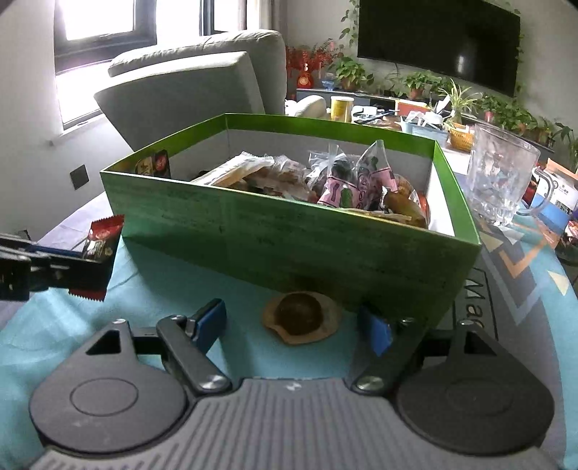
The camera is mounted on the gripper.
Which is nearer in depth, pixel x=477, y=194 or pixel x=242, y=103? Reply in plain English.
Of pixel x=477, y=194 and pixel x=242, y=103, the shallower in depth is pixel x=477, y=194.
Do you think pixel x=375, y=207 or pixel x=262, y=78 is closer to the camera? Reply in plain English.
Between pixel x=375, y=207 and pixel x=262, y=78, the one that comes first in depth is pixel x=375, y=207.
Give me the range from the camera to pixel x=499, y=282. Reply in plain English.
Pixel x=499, y=282 has a depth from the camera of 17.9 centimetres.
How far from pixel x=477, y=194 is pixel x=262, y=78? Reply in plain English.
From pixel x=262, y=78 to pixel x=477, y=194 it is 58.2 centimetres.
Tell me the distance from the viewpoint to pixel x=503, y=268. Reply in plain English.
The camera depth at pixel x=503, y=268 is 19.2 centimetres.
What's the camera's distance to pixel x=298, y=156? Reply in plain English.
Relative to the camera, pixel x=298, y=156 sits at a depth of 33.5 centimetres.
